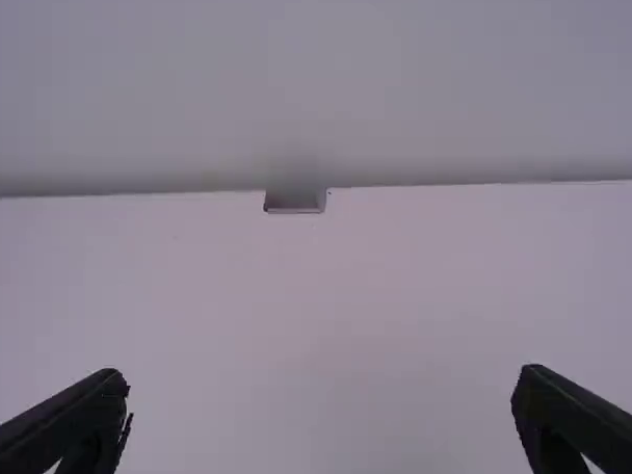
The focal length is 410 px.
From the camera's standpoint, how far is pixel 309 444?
30.4 cm

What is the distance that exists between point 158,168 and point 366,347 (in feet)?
0.995

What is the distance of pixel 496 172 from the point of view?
0.417m

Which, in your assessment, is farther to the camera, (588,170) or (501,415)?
(588,170)

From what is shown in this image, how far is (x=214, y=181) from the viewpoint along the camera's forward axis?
0.468 metres

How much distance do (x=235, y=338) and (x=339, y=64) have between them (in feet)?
0.810

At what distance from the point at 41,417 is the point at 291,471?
0.269 metres

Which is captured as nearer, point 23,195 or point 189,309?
point 189,309

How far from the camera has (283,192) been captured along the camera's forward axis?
44.0 centimetres

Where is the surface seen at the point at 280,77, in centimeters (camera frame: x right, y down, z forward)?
(-3.0, -13.5, 34.6)

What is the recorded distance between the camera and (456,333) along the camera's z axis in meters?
0.331

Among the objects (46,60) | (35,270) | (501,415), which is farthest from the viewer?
(35,270)

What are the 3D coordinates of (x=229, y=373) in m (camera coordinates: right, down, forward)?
(-0.073, 0.115, 0.342)

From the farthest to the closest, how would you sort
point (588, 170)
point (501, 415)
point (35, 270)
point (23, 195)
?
point (23, 195) → point (35, 270) → point (588, 170) → point (501, 415)

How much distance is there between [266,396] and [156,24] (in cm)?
30.5

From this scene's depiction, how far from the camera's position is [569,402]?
0.073 metres

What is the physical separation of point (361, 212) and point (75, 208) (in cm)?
33.1

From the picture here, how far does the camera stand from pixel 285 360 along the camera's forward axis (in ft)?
1.117

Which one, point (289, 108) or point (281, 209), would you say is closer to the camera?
point (289, 108)

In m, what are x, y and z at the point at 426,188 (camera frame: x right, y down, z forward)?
(0.113, -0.049, 0.415)

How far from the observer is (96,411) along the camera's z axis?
8.3cm

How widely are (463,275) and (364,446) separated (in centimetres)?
16.4

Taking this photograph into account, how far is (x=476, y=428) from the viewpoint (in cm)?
29.2
